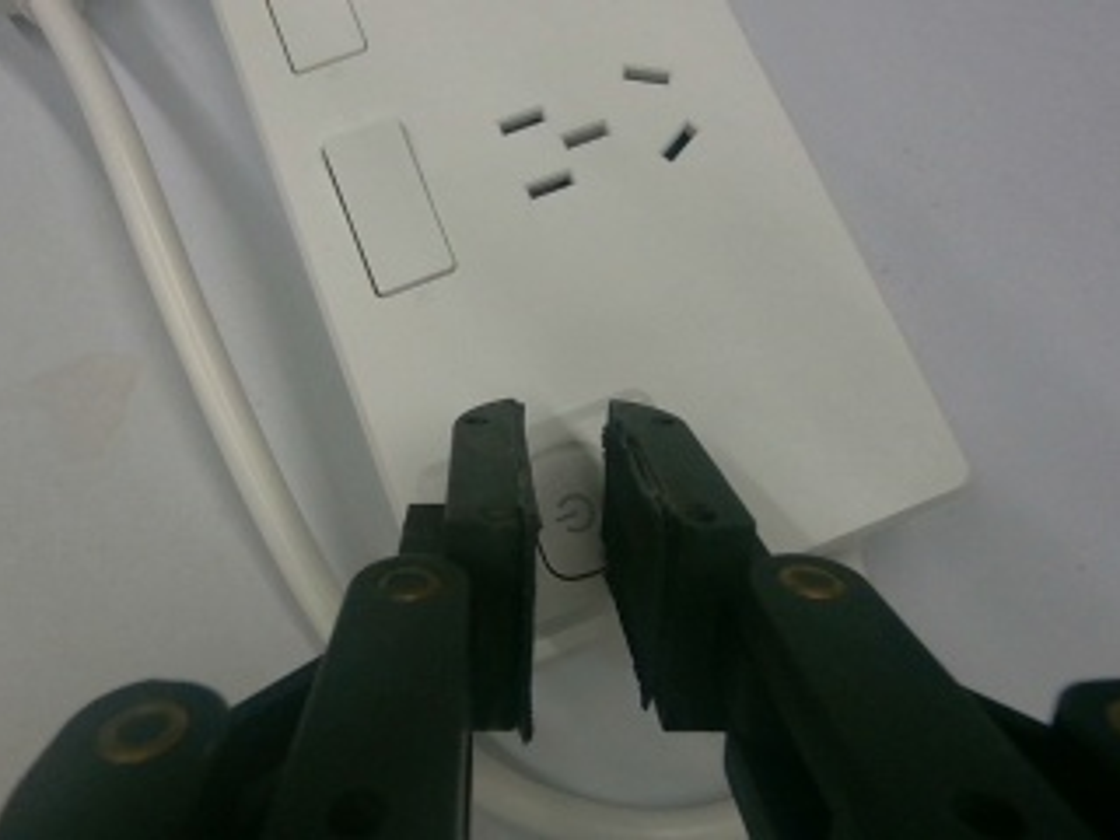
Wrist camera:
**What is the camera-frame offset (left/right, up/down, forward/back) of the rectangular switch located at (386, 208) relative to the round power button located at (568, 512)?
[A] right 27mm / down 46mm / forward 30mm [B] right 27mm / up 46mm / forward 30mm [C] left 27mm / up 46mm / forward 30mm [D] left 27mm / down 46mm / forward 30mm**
[C]

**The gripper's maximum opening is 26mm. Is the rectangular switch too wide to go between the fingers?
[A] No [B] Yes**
[A]

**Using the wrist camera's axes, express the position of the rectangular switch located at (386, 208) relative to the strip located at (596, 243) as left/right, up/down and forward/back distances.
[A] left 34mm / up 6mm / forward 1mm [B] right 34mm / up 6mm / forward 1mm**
[A]

